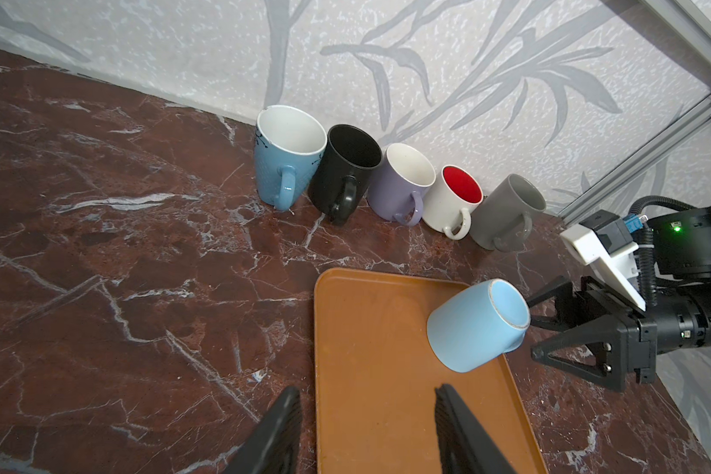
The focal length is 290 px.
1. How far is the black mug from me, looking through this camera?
37.3 centimeters.
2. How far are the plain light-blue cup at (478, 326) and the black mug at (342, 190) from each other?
22.1 centimeters.
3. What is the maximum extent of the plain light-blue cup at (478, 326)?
12.3 centimeters.
